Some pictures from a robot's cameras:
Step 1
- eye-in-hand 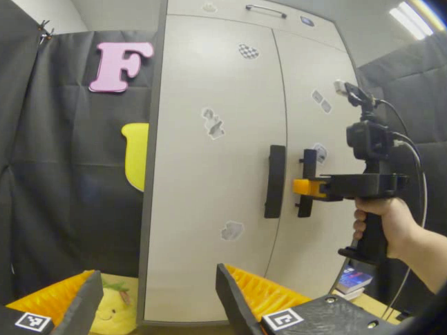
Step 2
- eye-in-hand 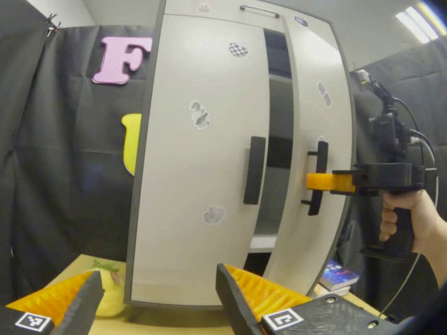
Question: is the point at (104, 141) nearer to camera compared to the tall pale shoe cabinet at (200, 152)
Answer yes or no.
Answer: no

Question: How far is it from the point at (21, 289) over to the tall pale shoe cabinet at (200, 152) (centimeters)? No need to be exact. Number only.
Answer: 127

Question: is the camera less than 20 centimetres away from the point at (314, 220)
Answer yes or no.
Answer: no

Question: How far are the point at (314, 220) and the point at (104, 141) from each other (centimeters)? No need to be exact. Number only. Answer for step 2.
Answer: 89

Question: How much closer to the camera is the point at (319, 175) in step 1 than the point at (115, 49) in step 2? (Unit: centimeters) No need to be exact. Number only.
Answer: 47

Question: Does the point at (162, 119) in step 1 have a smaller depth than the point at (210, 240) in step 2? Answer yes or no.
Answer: yes

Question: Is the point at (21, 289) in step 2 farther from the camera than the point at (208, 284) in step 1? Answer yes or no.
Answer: yes

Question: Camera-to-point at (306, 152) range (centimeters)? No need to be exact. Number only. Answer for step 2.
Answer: 43

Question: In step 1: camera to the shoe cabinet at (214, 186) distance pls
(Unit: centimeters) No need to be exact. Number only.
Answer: 41

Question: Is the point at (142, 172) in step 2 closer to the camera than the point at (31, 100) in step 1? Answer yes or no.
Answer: yes

